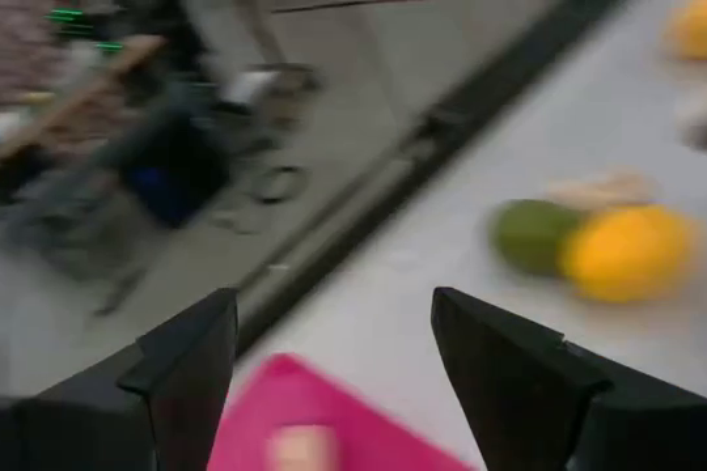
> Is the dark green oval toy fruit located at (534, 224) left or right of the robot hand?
right
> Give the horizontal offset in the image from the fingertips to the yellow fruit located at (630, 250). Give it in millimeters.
right: 176
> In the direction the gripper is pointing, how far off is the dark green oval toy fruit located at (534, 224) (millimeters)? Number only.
168
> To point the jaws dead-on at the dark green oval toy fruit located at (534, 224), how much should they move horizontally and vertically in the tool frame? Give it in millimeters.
right: 146, down: 30
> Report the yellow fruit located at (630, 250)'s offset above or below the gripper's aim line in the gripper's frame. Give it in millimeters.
down: 30
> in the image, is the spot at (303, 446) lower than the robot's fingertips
Yes
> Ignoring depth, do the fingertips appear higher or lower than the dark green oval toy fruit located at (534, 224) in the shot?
Lower
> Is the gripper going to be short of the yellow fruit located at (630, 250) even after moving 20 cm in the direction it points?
No
